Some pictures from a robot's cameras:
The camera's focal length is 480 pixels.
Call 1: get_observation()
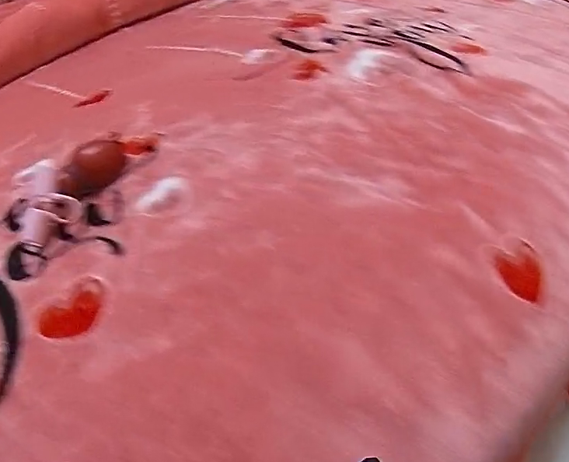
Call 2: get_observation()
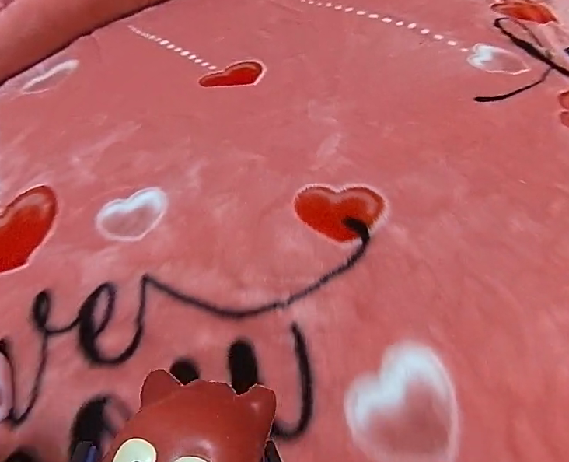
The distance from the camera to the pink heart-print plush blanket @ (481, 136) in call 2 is 0.30 meters.
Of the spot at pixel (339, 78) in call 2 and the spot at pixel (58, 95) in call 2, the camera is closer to the spot at pixel (339, 78) in call 2.
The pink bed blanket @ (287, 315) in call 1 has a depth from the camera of 0.27 meters.
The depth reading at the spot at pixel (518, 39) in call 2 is 0.41 meters.
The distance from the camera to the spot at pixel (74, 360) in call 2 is 0.22 meters.
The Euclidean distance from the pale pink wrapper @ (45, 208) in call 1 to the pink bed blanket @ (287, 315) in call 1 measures 0.23 meters.
